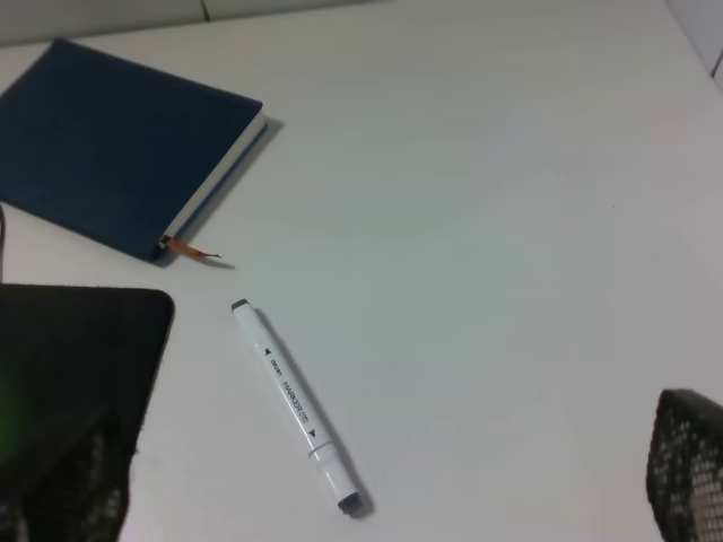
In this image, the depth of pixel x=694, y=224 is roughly 48.0 centimetres.
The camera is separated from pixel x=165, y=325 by 45.8 centimetres.
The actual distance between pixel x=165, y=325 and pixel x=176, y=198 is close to 9.8 centimetres.
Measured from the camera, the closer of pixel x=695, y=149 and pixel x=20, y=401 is pixel x=20, y=401.
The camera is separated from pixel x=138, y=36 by 63.4 centimetres.
